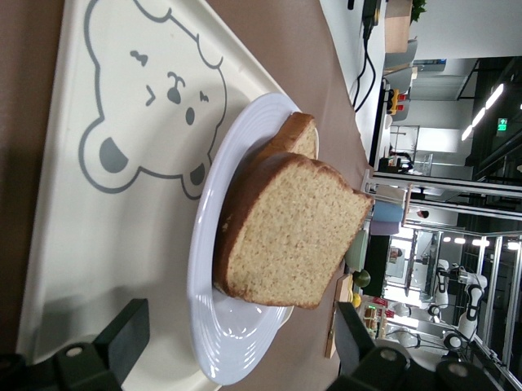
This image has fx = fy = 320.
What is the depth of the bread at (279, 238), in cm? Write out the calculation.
Physical size ≈ 10.7 cm
Endpoints: (246, 301), (320, 162)
Apparent size = √((320 - 246)² + (301 - 162)²) = 157 px
Depth = focal length · physical size / apparent size = 320 · 10.7 / 157 = 21.8 cm
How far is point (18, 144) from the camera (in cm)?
11.1
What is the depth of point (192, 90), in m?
0.196
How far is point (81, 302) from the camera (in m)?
0.141
